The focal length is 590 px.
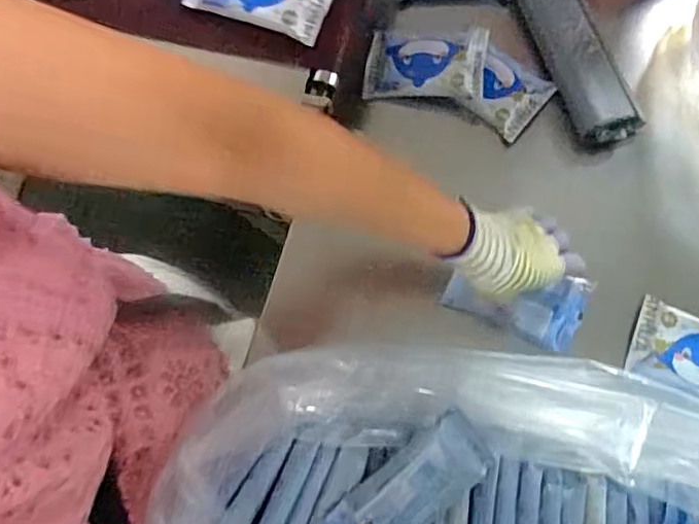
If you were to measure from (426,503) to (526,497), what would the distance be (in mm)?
93

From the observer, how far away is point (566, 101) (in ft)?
2.04

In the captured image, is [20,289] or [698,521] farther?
[698,521]

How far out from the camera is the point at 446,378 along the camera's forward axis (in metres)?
0.47

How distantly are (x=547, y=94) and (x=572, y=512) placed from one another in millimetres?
432

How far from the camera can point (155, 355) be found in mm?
464

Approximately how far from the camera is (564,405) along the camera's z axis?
17.91 inches

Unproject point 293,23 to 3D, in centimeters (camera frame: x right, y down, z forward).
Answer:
(-5.1, -24.1, 59.9)

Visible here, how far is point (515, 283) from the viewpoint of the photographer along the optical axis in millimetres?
492

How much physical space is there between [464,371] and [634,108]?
36.2cm

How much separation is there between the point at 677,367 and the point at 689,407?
0.11 m

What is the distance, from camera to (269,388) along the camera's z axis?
0.43 meters

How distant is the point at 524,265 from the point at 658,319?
0.19 meters

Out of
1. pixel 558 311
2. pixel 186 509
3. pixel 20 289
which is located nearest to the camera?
pixel 20 289

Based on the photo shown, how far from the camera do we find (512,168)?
932mm

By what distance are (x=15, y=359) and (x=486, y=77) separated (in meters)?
0.53

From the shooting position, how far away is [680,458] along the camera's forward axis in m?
0.43

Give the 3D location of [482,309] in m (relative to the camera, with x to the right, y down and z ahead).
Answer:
(0.141, 0.049, 0.596)

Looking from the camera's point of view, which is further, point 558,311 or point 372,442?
point 558,311

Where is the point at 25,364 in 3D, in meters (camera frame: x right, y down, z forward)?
(-0.130, 0.042, 0.279)

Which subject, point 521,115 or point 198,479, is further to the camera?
point 521,115

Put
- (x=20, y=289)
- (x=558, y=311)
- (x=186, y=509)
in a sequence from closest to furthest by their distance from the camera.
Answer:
(x=20, y=289), (x=186, y=509), (x=558, y=311)

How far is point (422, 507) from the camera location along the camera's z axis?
0.47 m
